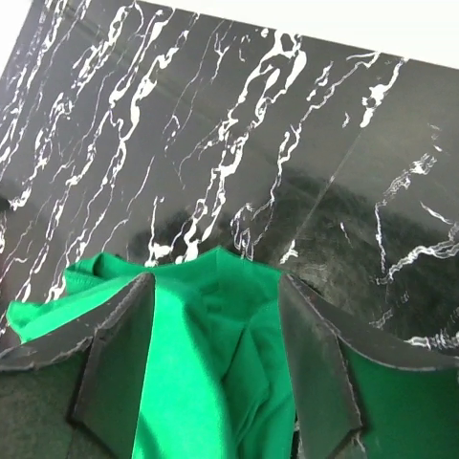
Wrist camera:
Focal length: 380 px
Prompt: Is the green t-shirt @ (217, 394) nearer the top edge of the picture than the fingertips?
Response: No

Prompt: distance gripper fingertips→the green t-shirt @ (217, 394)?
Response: About 7.3 cm

